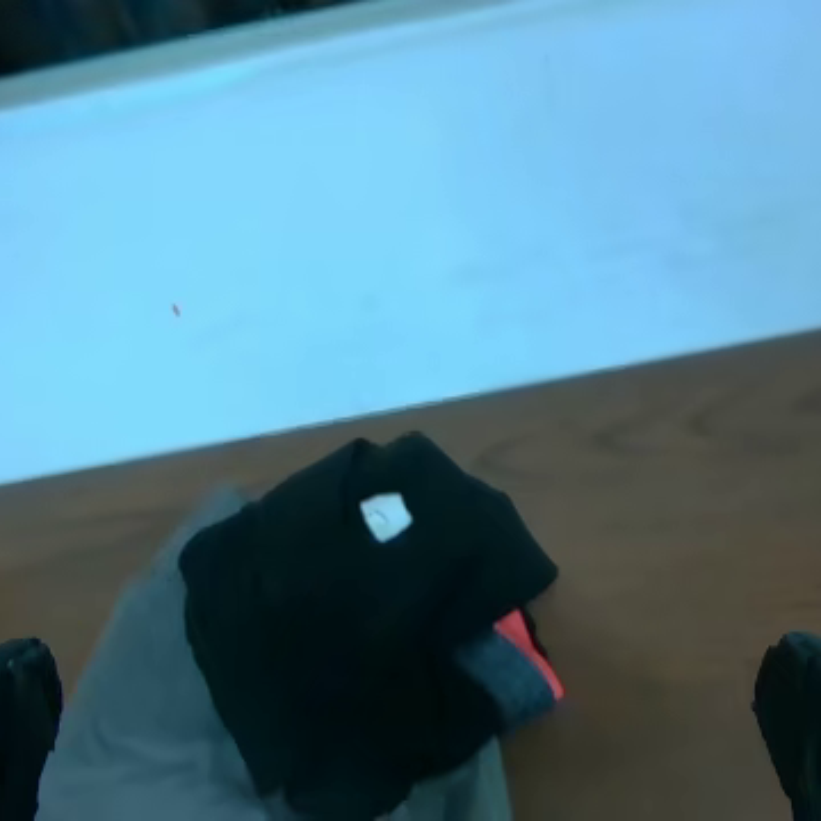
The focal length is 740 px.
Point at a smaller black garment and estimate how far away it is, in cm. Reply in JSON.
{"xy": [331, 614], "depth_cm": 44.9}
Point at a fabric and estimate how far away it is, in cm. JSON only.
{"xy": [144, 762], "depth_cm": 45.0}
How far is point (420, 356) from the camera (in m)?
0.745
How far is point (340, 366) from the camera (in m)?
0.742
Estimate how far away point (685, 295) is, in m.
0.729
